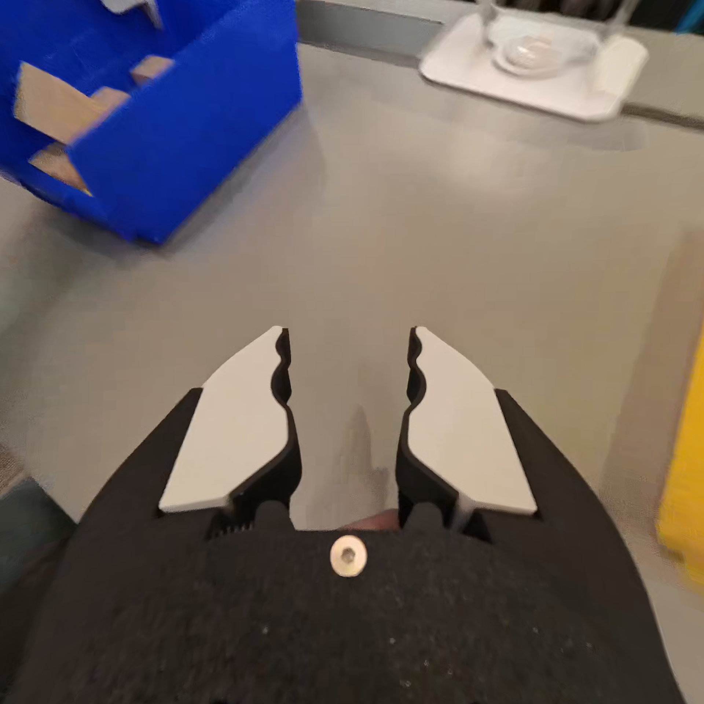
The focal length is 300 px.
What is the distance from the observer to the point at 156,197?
267mm

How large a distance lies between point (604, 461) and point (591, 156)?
29.6 centimetres

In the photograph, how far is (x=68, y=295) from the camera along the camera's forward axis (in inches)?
11.09

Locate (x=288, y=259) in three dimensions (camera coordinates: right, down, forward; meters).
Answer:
(-0.060, -0.087, 0.277)

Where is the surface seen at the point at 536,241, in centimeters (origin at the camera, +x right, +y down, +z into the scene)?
(16.4, -9.7, 26.1)

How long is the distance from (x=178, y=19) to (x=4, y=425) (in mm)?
500

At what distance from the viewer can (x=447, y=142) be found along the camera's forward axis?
0.321 meters

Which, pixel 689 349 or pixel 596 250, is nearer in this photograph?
pixel 689 349

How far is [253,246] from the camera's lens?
287 millimetres

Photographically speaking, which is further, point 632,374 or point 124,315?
point 124,315

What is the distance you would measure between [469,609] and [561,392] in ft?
0.698

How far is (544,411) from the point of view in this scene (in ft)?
0.676

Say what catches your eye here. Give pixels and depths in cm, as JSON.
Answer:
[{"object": "grey table", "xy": [419, 228], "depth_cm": 27.8}, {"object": "white tray", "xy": [525, 80], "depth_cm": 34.5}, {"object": "yellow box", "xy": [685, 476], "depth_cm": 16.9}]

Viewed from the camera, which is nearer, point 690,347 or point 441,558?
point 441,558

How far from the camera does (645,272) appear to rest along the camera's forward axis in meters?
0.240

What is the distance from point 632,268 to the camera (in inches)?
9.56

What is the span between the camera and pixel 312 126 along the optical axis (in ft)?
1.153
